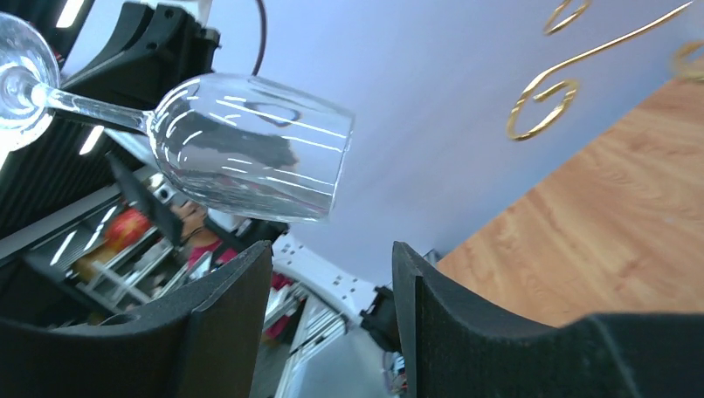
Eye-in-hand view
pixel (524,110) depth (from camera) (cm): 77
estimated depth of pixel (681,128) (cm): 57
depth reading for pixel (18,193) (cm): 338
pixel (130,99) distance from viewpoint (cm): 27
